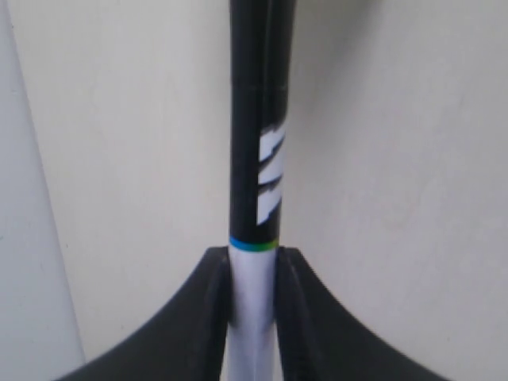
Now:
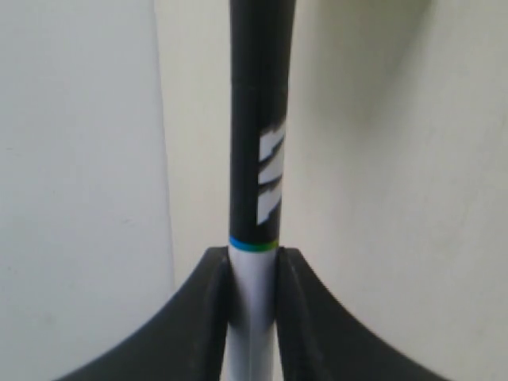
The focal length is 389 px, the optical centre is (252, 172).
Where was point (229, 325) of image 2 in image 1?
moved
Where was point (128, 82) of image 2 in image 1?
out of view
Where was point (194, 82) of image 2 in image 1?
[76, 65]
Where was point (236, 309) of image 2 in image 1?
moved
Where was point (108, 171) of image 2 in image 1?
out of view
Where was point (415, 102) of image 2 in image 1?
[370, 86]
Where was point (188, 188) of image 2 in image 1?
[79, 191]
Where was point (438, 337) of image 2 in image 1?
[396, 312]
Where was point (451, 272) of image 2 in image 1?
[409, 250]
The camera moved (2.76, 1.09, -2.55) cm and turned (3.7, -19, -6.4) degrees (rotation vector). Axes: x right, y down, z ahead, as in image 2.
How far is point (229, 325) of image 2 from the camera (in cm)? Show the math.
Same point in image 1: it moved, so can't triangulate
Depth: about 10.7 cm
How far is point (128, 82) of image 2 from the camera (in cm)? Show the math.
Same point in image 1: out of view, so can't triangulate
Depth: about 33.9 cm
